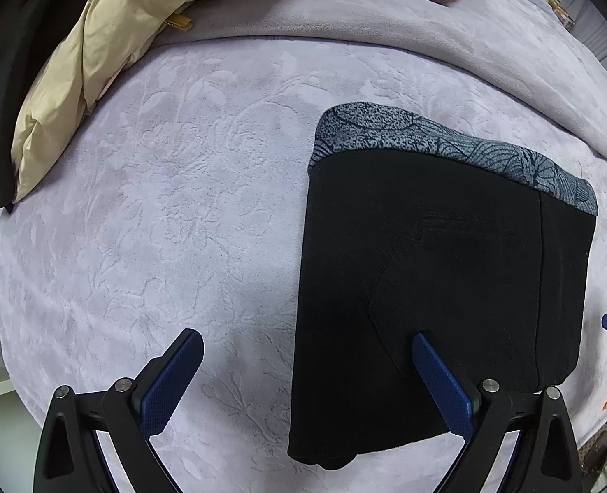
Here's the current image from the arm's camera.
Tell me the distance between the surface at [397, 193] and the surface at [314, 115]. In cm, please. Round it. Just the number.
10

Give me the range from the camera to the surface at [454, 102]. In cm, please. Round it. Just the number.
17

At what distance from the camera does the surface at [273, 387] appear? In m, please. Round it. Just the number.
0.15

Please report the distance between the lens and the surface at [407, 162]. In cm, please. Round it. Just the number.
12

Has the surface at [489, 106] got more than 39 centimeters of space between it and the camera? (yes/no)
no

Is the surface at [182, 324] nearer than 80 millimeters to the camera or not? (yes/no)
no

